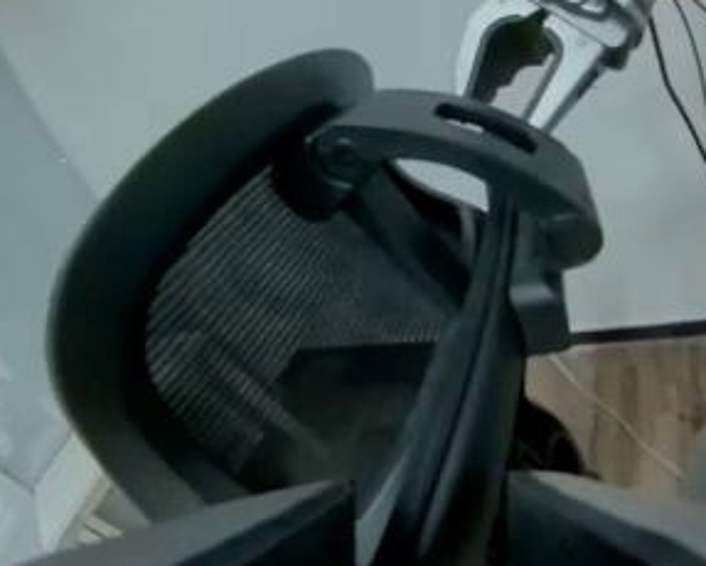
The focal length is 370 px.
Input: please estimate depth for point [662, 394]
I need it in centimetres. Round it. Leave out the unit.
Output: 80
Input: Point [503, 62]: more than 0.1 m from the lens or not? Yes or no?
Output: Yes
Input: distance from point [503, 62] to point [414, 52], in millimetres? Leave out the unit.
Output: 659
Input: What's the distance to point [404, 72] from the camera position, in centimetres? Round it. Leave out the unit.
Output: 86
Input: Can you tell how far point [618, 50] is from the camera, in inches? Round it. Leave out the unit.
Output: 8
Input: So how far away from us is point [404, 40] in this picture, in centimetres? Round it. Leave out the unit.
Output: 81
